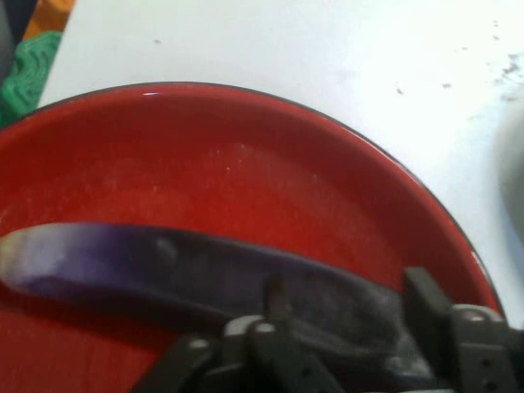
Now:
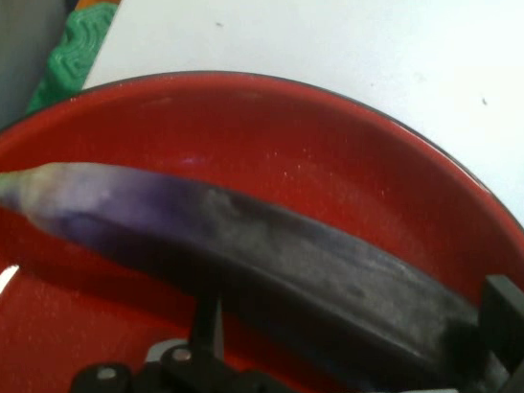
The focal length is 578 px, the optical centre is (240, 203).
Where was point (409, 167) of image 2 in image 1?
[336, 153]
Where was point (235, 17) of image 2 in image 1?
[172, 34]
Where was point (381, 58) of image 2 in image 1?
[308, 61]
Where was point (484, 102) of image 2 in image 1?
[399, 91]
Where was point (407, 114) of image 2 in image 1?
[334, 108]
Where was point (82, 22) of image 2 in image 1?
[31, 51]
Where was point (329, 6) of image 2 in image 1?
[257, 17]
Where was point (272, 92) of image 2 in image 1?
[209, 97]
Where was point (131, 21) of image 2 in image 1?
[76, 44]
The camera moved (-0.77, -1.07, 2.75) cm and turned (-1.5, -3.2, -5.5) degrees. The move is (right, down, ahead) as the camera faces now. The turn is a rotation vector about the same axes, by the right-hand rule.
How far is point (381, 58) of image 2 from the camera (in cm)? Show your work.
In image 1: (308, 61)
Lens distortion: small
Corrected for the turn = (308, 61) rotated by (1.5, 3.2, 5.5) degrees = (356, 52)
Parallax in x = 356 - 381 = -25 px
Pixels from centre = 356 - 240 = 116 px
Depth = (focal length * move right - pixels from centre * move ahead) / parallax = (578 * (-0.77) - 116 * 2.75) / (-25) = (-445.06 - 319) / (-25) = -764.06 / (-25) = 30.6 cm
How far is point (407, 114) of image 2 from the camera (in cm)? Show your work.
In image 1: (334, 108)
Lens distortion: small
Corrected for the turn = (334, 108) rotated by (1.5, 3.2, 5.5) degrees = (378, 102)
Parallax in x = 378 - 407 = -29 px
Pixels from centre = 378 - 240 = 138 px
Depth = (focal length * move right - pixels from centre * move ahead) / parallax = (578 * (-0.77) - 138 * 2.75) / (-29) = (-445.06 - 379.5) / (-29) = -824.56 / (-29) = 28.4 cm
